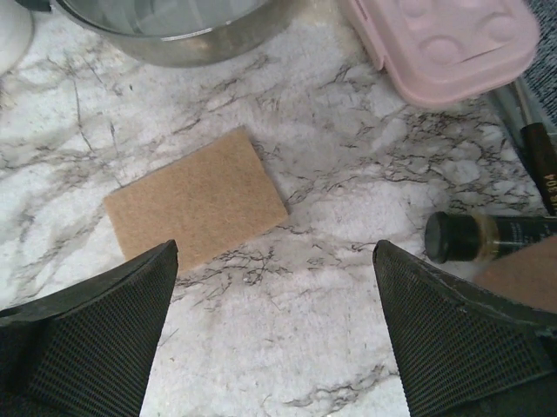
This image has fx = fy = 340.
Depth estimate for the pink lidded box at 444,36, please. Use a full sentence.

The pink lidded box at 444,36 has a depth from the camera of 26.5 cm.

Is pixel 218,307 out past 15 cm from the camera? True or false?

True.

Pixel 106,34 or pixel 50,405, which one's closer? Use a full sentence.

Checking pixel 50,405 against pixel 106,34, the one with less depth is pixel 50,405.

